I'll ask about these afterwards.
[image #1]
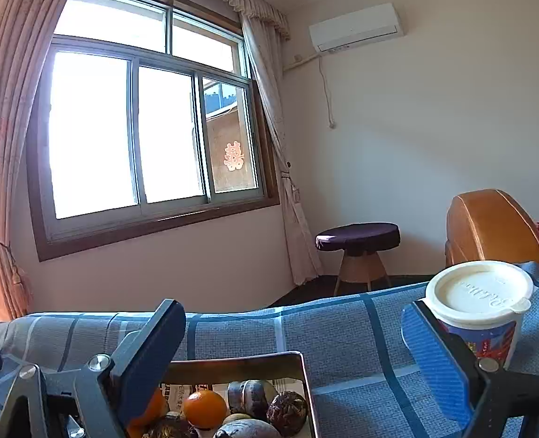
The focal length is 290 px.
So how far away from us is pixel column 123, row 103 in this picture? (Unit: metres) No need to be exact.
1.4

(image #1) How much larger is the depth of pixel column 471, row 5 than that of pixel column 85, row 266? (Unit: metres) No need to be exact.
0.4

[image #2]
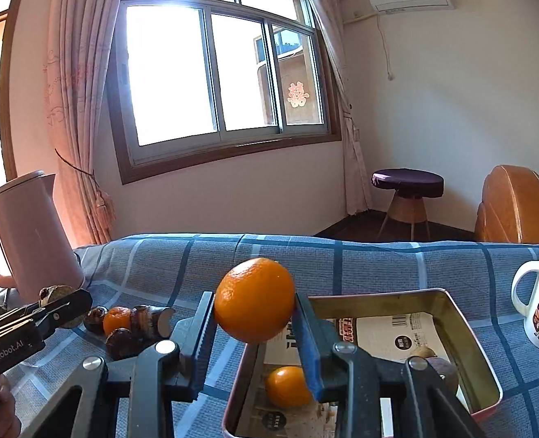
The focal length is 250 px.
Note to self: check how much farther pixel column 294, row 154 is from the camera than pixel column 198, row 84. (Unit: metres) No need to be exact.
0.5

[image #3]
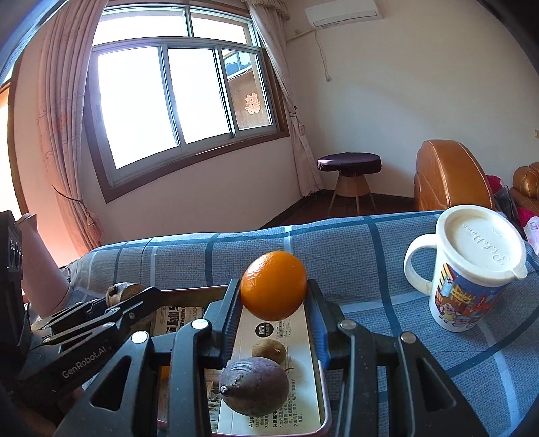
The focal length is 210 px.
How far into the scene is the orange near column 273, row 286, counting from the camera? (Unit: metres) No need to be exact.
0.1

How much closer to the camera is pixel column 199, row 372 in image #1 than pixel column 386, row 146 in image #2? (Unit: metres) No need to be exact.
1.9

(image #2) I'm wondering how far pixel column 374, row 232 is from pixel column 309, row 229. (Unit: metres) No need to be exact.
0.6

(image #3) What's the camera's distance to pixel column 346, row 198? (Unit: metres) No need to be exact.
2.0

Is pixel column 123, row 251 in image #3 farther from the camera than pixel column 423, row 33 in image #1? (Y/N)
N.

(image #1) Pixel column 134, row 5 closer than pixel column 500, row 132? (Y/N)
Y.

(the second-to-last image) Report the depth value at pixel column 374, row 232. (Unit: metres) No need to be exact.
2.1

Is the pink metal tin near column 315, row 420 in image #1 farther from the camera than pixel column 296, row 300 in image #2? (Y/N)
Y.

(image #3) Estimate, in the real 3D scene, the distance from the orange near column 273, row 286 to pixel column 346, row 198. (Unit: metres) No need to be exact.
2.1

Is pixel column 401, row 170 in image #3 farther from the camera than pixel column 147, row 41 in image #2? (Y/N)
Y.

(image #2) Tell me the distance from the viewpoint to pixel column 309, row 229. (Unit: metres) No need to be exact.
2.0

